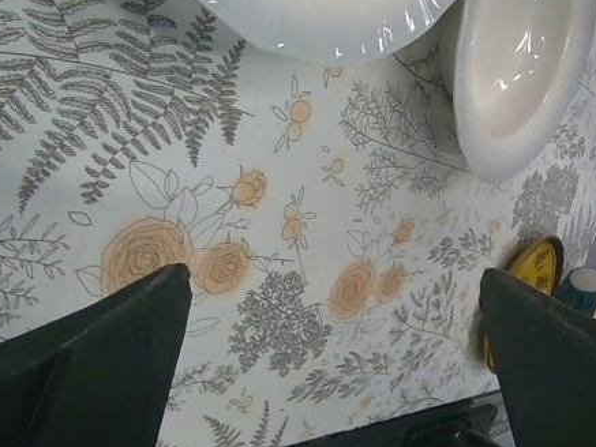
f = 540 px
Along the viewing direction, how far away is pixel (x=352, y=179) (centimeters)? 29.9 cm
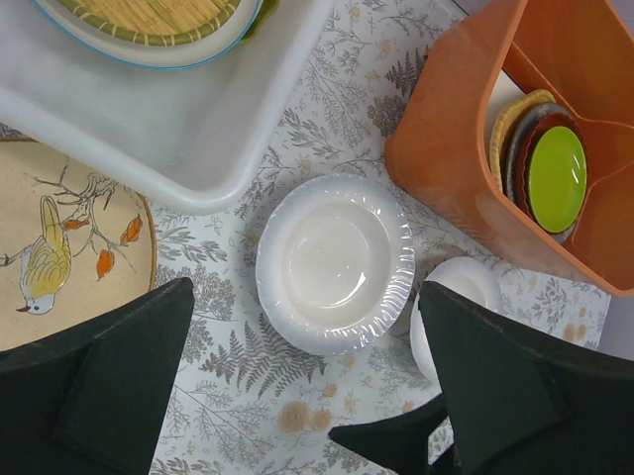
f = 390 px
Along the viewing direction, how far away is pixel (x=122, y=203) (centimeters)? 36.1 cm
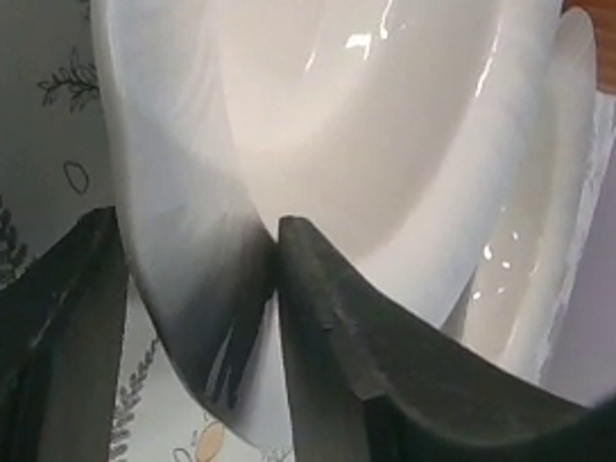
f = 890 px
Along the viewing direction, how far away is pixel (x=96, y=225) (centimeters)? 13.2 cm
